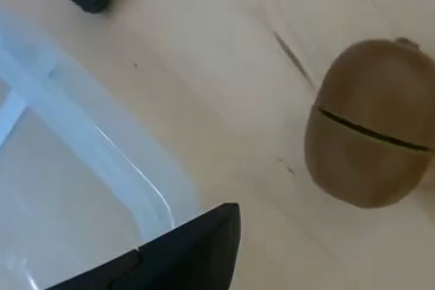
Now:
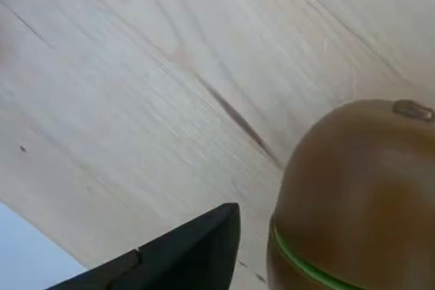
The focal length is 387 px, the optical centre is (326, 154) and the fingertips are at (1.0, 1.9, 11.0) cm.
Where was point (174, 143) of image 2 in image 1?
[244, 69]
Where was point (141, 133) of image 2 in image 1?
[223, 60]
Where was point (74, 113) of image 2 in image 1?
[179, 43]
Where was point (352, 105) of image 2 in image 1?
[367, 41]
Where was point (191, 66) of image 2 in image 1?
[264, 18]
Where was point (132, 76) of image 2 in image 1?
[223, 22]
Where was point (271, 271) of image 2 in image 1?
[308, 139]
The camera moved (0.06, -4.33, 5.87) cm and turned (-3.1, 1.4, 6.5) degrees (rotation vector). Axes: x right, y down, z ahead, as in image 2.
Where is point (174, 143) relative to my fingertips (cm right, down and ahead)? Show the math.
In image 1: (244, 69)
Lens distortion: small
Without the rotation = (244, 69) rotated by (3.1, -1.4, -6.5) degrees = (222, 57)
Disparity in y = 57 - 143 = -86 px
Pixels from centre = 57 - 154 = -97 px
Depth = (focal length * move down - pixels from centre * move ahead) / disparity = (387 * (-4.33) - (-97) * 5.87) / (-86) = (-1675.71 - (-569.39)) / (-86) = -1106.32 / (-86) = 12.9 cm
Right of the camera = (x - centre x) * depth / focal length = (174 - 326) * 12.9 / 387 = -5.1 cm
Down from the camera = (y - centre y) * depth / focal length = (143 - 154) * 12.9 / 387 = -0.4 cm
From the fingertips = (right, down, depth) - fingertips = (-5.1, -0.4, 12.9) - (1.0, 1.9, 11.0) = (-6.1, -2.3, 1.9) cm
If I closed now, would that point be between the fingertips? no
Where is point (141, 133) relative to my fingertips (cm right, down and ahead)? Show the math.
In image 1: (223, 60)
Lens distortion: small
Without the rotation = (223, 60) rotated by (3.1, -1.4, -6.5) degrees = (200, 50)
Disparity in y = 50 - 133 = -83 px
Pixels from centre = 50 - 154 = -104 px
Depth = (focal length * move down - pixels from centre * move ahead) / disparity = (387 * (-4.33) - (-104) * 5.87) / (-83) = (-1675.71 - (-610.48)) / (-83) = -1065.23 / (-83) = 12.8 cm
Right of the camera = (x - centre x) * depth / focal length = (141 - 326) * 12.8 / 387 = -6.1 cm
Down from the camera = (y - centre y) * depth / focal length = (133 - 154) * 12.8 / 387 = -0.7 cm
From the fingertips = (right, down, depth) - fingertips = (-6.1, -0.7, 12.8) - (1.0, 1.9, 11.0) = (-7.1, -2.6, 1.8) cm
If I closed now, would that point be between the fingertips? no
